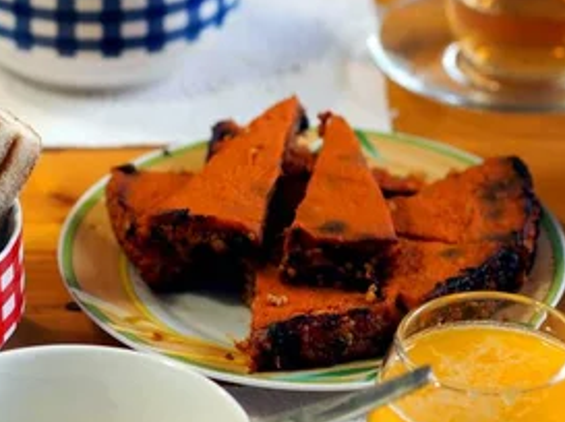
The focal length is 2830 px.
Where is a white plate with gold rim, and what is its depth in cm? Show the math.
Location: (224, 313)
Edge pixels: (75, 296), (563, 234)
Apparent size = sqrt((563 - 75)^2 + (296 - 234)^2) = 492 px
Physical size: about 19.9 cm
Depth = focal length * physical size / apparent size = 2830 * 19.9 / 492 = 114.5 cm
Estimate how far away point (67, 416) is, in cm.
102.4
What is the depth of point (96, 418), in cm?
102.4
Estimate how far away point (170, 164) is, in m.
1.217
